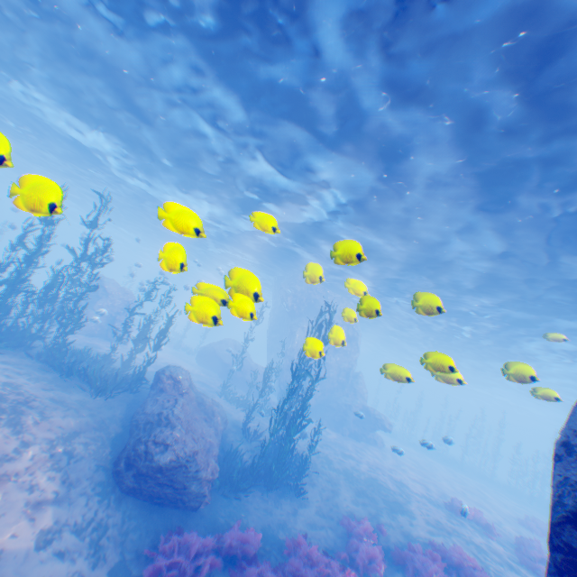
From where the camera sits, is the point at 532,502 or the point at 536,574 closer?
the point at 536,574

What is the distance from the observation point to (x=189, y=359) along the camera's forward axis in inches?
1257

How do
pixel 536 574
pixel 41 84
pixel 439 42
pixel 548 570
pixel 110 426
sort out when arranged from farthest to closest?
pixel 41 84
pixel 536 574
pixel 110 426
pixel 439 42
pixel 548 570

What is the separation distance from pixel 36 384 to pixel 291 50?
14173 mm

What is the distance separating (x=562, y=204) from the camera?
10.1 meters

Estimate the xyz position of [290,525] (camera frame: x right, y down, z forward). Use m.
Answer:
(0.09, 9.05, 11.03)

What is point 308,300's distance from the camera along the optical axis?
30625mm

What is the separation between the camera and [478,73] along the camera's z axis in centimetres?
743

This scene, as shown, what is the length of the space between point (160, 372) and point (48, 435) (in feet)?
17.2

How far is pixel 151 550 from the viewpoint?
25.0 ft

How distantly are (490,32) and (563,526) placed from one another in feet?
31.9

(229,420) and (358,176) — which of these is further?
(229,420)

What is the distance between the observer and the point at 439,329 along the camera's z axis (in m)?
29.3

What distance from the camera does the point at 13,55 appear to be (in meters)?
14.6

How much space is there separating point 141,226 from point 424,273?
35.8 metres

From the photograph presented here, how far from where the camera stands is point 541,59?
668 cm

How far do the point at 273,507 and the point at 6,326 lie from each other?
13956mm

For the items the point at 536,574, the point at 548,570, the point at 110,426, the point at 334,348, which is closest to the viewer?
the point at 548,570

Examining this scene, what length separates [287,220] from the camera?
19.8m

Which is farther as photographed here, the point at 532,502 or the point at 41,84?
the point at 532,502

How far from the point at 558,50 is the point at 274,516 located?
16.3 metres

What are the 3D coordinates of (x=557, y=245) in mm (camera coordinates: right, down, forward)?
(11179, -1779, 11984)

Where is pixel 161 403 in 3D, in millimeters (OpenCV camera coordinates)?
(-5152, 4675, 11734)
